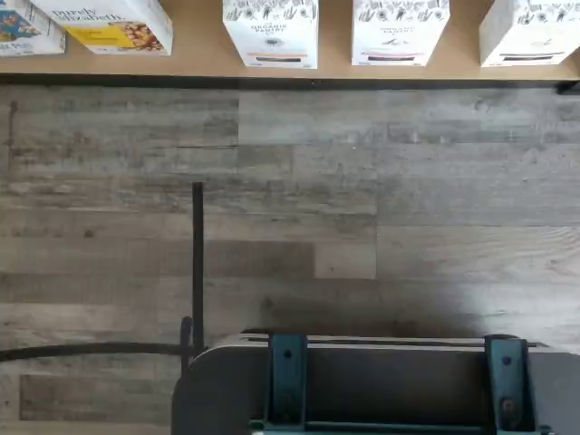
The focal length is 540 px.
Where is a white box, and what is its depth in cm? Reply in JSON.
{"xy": [273, 32], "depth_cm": 75.0}
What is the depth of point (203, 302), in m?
0.960
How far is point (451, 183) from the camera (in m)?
0.937
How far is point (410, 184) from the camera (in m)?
0.941
